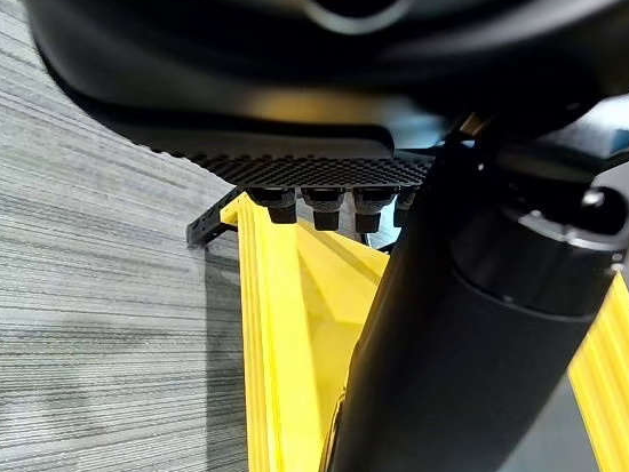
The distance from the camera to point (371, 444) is 10.4 cm.
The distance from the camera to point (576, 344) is 7.8 cm.
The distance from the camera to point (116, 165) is 66.6 cm.
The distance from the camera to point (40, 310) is 50.5 cm.
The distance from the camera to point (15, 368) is 46.3 cm.
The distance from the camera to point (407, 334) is 8.7 cm.
